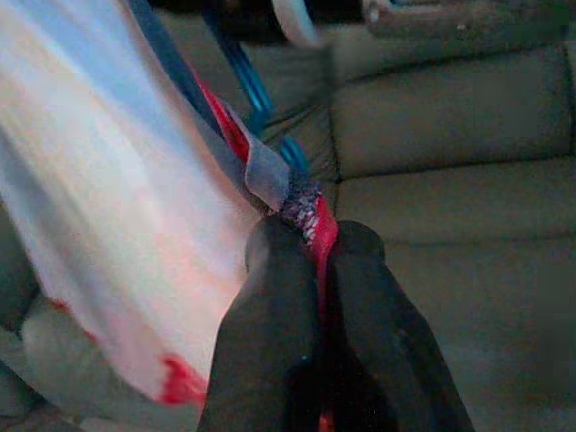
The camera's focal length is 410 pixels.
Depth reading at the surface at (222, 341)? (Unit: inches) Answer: 2.4 inches
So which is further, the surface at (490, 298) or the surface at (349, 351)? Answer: The surface at (490, 298)
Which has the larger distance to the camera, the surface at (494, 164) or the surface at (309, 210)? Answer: The surface at (494, 164)
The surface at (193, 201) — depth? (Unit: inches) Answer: 4.2 inches
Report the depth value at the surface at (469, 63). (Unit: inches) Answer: 32.6 inches
